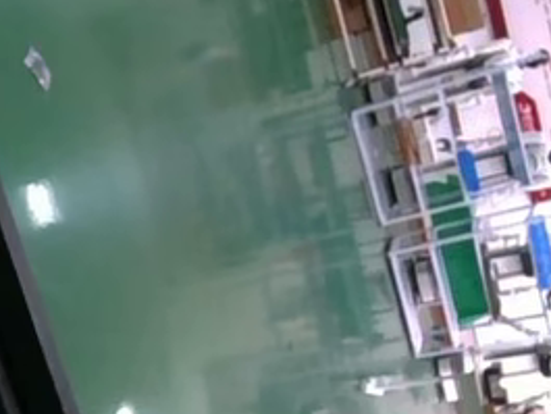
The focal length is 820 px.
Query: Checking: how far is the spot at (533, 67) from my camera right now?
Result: 21.2 feet.
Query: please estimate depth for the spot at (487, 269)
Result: 21.4 feet.
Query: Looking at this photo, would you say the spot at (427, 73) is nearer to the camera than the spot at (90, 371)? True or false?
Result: False.
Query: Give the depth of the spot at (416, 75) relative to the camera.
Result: 21.0 feet.
